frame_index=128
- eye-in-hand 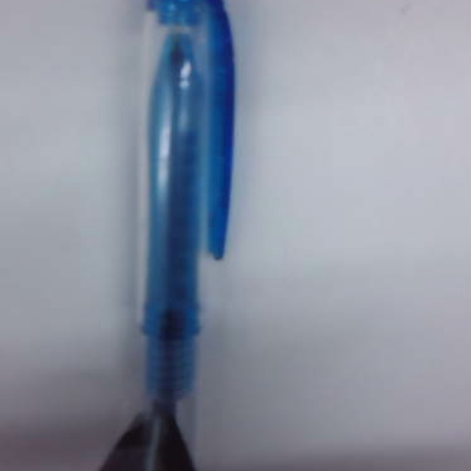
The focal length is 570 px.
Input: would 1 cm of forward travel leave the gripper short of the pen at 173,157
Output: Yes
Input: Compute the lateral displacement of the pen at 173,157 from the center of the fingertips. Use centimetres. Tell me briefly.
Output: I'd say 0.2 cm to the right.
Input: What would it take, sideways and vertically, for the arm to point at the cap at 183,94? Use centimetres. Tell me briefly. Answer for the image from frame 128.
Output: 0.4 cm to the right and 4.6 cm up to line up with the cap at 183,94.
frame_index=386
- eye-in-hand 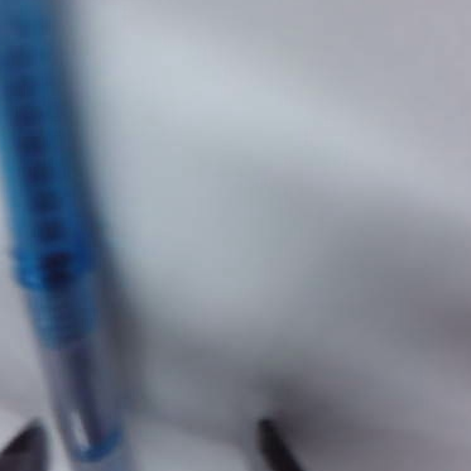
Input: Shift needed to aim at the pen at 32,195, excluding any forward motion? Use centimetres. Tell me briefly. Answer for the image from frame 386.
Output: Shift it 1.5 cm to the left and 4.2 cm up.
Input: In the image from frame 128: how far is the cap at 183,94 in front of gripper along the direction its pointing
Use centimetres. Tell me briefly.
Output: Roughly 3.4 cm ahead of the tips.
